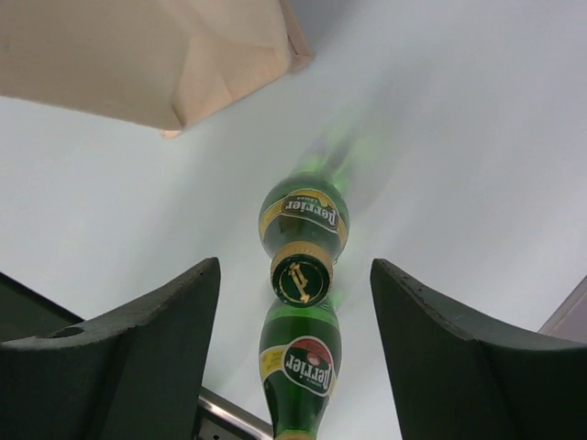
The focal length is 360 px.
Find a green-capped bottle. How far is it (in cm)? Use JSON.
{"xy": [300, 346], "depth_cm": 24.9}
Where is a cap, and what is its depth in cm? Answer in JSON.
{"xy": [300, 265], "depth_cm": 15.4}
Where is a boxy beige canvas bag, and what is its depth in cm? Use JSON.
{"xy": [153, 63], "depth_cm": 23.4}
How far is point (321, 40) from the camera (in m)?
0.301
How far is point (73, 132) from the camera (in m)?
0.328
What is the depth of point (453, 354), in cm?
7.1
